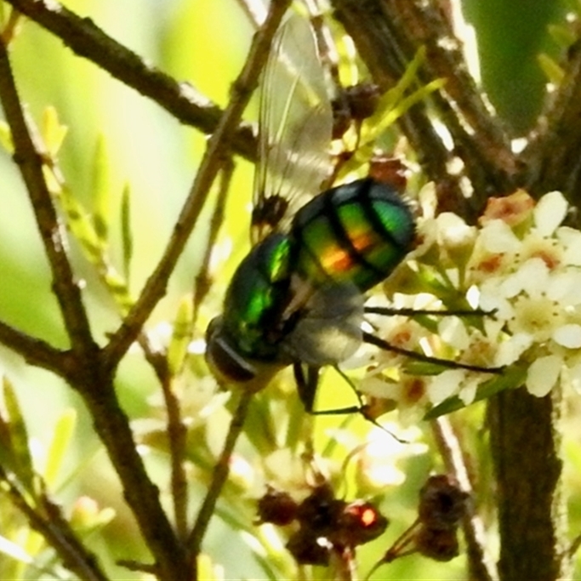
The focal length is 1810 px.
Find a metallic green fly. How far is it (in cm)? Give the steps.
Location: (304, 239)
Endpoints: (304, 406), (308, 25)
Span in the image = √((308 − 304)² + (406 − 25)²) = 381 px
Real span ≈ 1.5 cm
Depth = focal length × real span ÷ span in the image = 1810 × 1.5 ÷ 381 = 7.1 cm
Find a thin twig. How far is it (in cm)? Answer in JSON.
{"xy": [173, 441], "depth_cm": 6.8}
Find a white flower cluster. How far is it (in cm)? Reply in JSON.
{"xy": [526, 296], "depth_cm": 6.3}
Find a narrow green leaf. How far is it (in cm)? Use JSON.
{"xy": [100, 188], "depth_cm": 7.5}
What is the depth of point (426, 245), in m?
0.07
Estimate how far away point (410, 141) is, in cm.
7.4
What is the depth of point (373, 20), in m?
0.07
